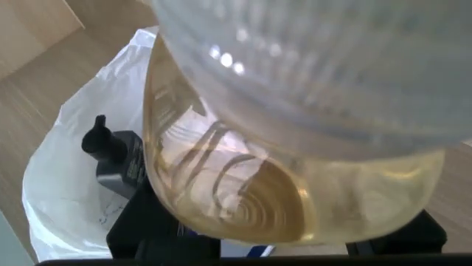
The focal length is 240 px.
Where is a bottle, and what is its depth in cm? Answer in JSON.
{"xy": [115, 148], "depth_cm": 26.0}
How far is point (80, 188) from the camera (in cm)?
31.2
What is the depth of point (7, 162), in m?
0.388
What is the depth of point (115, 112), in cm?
37.5
